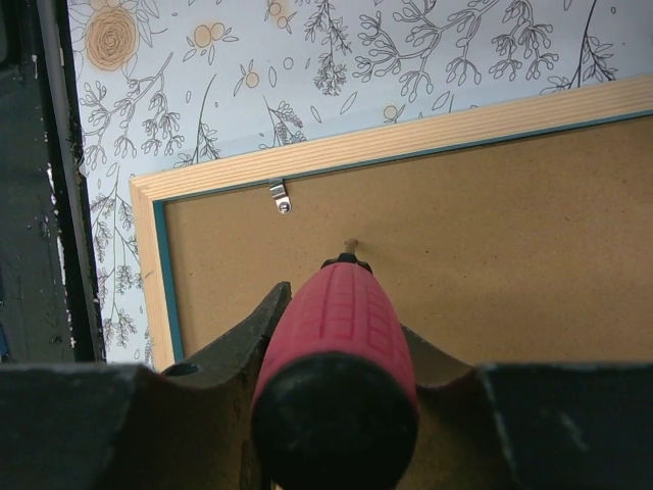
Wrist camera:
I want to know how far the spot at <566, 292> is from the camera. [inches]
7.1 in
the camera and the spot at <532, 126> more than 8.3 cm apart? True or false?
True
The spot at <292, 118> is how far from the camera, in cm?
22.1 cm
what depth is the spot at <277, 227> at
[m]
0.216 m
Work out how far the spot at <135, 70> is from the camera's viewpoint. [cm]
24.5 cm
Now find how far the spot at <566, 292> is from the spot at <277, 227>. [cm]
14.4 cm
